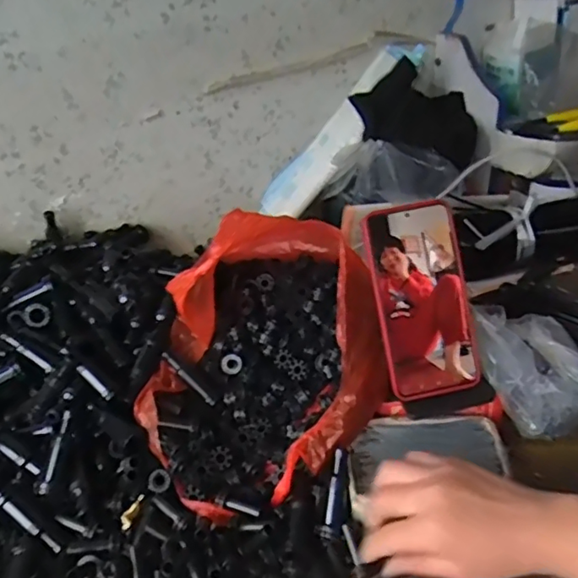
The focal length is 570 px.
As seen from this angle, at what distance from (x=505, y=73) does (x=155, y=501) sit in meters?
0.79

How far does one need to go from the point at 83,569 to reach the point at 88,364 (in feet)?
0.56

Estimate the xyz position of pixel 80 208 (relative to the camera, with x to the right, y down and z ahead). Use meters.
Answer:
(-0.251, -0.097, 0.687)

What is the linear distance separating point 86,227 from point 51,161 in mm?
99

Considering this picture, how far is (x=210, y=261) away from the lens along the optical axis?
46.7 cm

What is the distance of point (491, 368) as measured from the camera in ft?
1.66

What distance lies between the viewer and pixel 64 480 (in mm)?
465

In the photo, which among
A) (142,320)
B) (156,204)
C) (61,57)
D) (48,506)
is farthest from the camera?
(156,204)

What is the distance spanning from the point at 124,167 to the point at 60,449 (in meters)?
0.37

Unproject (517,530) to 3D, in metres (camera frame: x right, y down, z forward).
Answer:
(0.139, 0.147, 0.348)

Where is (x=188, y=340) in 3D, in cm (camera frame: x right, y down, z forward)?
(-9.8, 4.9, 55.1)

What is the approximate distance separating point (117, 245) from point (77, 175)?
0.10 metres

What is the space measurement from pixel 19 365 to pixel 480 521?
42.8 centimetres

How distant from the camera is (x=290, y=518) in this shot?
0.44 m

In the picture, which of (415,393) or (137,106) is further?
(137,106)

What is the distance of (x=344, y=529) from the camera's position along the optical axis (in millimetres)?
426

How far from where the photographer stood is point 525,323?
58.4 cm

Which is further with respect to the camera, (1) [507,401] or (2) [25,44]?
(2) [25,44]

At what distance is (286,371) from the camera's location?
0.53 meters

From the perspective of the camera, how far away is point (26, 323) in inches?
23.25

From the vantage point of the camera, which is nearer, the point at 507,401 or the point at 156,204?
the point at 507,401

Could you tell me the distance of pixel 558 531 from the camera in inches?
13.46

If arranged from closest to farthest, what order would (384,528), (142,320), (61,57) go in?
(384,528), (142,320), (61,57)
